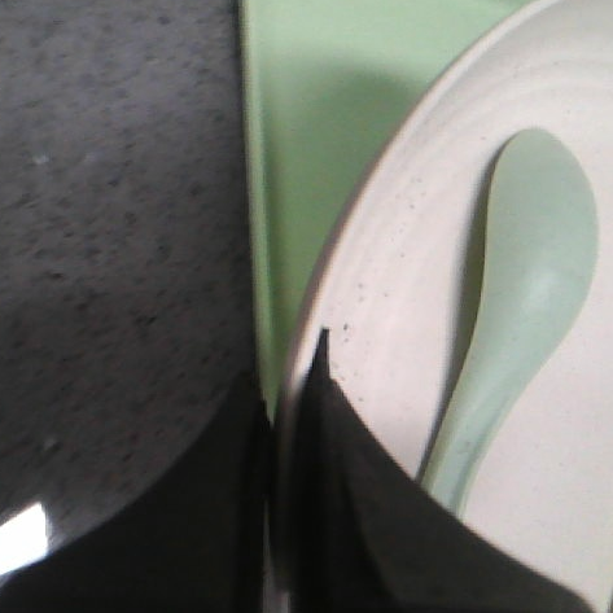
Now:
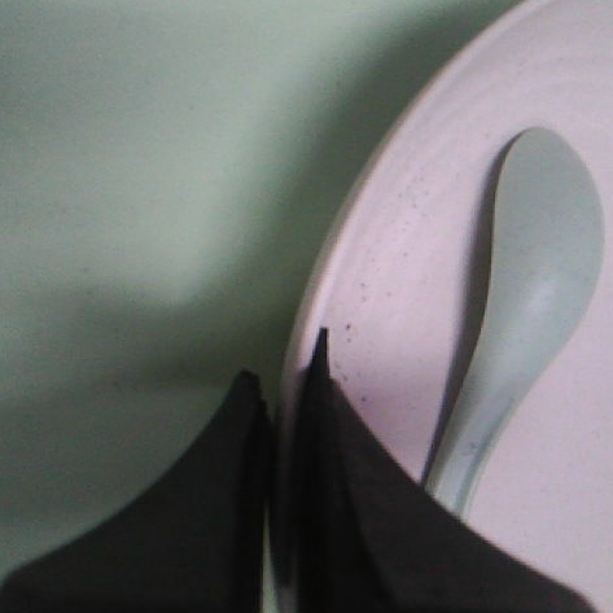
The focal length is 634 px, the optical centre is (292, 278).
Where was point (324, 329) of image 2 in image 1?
moved
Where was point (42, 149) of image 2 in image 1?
[316, 91]
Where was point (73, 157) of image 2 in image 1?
[327, 96]
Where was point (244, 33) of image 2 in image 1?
[393, 48]
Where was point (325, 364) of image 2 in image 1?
on the gripper
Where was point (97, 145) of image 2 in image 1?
[336, 92]
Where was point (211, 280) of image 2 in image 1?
hidden
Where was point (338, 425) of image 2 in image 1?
on the gripper
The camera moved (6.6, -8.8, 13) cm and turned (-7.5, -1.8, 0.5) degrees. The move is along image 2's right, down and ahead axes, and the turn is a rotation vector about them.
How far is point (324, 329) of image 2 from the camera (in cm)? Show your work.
Same point in image 1: it moved, so can't triangulate
Depth ≈ 12.5 cm
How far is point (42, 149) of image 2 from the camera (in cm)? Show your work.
Same point in image 1: (316, 91)
Lens distortion: small
Corrected for the turn = (316, 91) rotated by (7.5, 1.8, -0.5) degrees = (336, -4)
Disparity in x = 336 - 42 = 294 px
Pixels from centre = 336 - 292 = 44 px
Depth = (focal length · move right - pixels from centre · move ahead) / disparity = (634 · 6.6 - 44 · 13) / 294 = (4184.4 - 572) / 294 = 3612.4 / 294 = 12.3 cm
